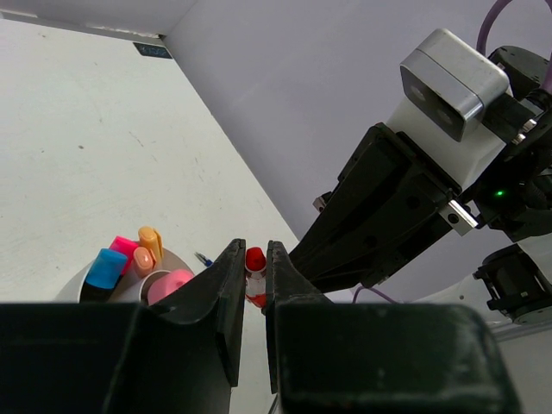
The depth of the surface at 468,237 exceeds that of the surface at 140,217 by 0.251 m.
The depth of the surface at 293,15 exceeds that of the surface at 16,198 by 0.358 m.
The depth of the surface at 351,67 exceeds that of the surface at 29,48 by 0.239 m.
